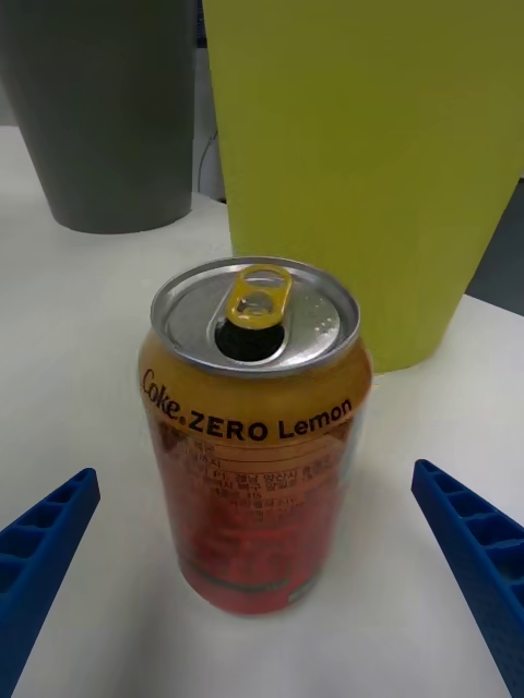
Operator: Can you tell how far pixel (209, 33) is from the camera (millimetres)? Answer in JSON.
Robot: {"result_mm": 212}
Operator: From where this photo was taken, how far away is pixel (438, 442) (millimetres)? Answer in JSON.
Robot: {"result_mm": 238}
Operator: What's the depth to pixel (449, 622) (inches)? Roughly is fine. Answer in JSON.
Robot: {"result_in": 7}
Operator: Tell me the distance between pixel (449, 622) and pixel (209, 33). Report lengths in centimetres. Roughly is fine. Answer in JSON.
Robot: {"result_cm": 29}
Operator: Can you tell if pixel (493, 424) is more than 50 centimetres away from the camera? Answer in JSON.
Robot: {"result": false}
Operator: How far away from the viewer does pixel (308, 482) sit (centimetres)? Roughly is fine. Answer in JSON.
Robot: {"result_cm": 11}
